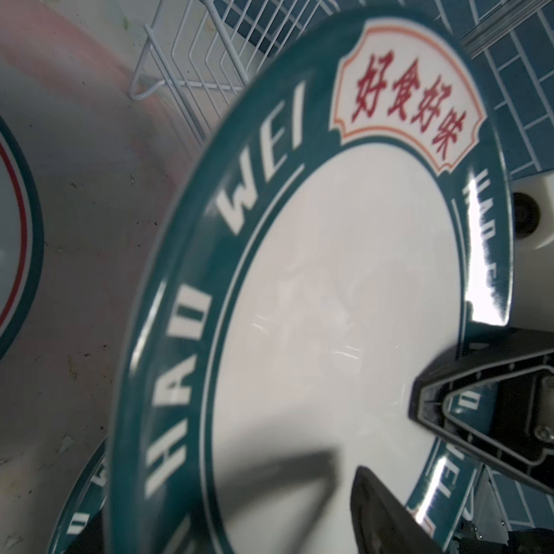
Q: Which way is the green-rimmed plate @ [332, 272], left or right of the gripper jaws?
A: right
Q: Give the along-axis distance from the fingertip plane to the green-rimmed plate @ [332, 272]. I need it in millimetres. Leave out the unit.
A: 20
